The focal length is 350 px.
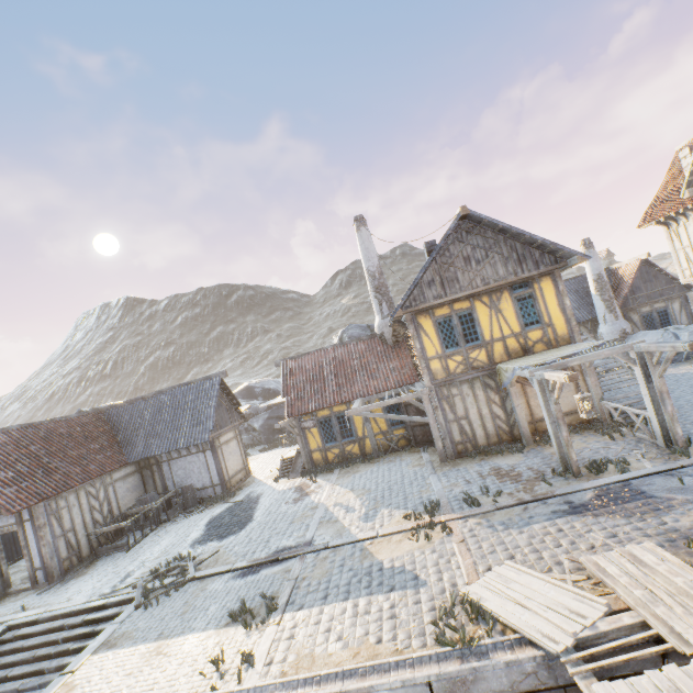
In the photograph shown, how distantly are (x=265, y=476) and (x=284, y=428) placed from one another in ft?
34.5

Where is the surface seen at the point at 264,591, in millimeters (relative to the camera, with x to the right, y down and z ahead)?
(-1988, 5915, 8465)

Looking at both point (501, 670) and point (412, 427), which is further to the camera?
point (412, 427)

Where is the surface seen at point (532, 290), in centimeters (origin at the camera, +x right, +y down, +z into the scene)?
(695, -209, 1320)

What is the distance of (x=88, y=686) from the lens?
22.7 ft

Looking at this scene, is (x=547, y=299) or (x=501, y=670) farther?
(x=547, y=299)

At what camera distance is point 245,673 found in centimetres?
615

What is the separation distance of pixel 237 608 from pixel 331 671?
3467mm

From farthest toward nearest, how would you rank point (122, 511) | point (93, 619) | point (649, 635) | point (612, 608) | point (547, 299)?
point (122, 511) > point (547, 299) > point (93, 619) > point (612, 608) > point (649, 635)

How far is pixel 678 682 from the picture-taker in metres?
3.94

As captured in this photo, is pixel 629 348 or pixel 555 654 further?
pixel 629 348

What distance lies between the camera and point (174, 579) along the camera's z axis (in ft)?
32.6

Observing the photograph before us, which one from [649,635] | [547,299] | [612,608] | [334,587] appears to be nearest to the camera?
[649,635]

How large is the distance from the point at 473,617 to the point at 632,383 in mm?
11852

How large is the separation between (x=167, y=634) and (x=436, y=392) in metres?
10.5

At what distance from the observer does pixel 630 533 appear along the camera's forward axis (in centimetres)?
688

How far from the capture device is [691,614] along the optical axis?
15.4ft

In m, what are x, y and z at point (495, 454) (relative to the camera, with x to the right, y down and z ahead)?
(5.46, 3.94, 12.87)

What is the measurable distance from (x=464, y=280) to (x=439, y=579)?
386 inches

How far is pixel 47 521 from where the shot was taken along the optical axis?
1280 centimetres

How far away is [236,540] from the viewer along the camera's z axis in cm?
1174

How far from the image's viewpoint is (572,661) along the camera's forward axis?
4596mm

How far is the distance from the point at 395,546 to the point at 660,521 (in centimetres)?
550
